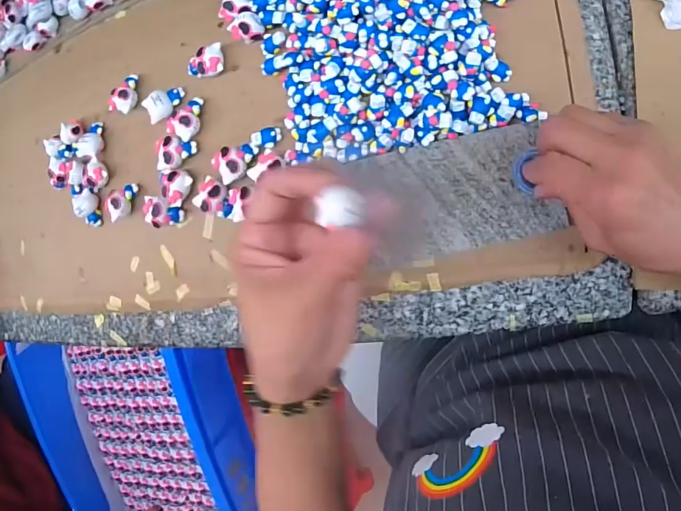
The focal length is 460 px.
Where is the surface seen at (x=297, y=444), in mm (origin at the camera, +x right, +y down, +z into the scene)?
(-32, 127, 288)

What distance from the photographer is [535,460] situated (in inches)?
8.23

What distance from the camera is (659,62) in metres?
0.26

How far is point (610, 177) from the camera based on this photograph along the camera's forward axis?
0.19 meters

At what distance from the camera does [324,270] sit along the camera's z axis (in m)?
0.22

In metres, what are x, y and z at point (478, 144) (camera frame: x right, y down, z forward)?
(0.089, -0.073, 0.281)

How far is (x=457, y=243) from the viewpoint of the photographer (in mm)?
290

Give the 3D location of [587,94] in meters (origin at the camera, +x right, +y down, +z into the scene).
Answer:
(0.173, -0.117, 0.276)

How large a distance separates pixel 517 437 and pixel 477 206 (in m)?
0.15

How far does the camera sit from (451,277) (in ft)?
1.04

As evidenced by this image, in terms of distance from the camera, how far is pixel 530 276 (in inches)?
12.16

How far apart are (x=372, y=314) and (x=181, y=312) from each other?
0.566 ft

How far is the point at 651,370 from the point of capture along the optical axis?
224mm

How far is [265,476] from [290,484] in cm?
2.0

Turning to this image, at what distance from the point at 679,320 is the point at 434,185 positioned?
1.042ft

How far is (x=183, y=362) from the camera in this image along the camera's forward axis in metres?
0.56
